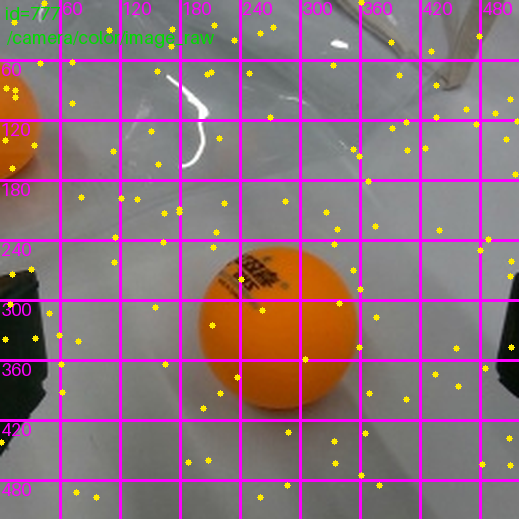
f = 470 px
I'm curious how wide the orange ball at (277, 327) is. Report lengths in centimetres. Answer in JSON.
{"estimate_cm": 3.7}

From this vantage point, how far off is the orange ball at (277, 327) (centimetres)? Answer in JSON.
{"estimate_cm": 10.2}

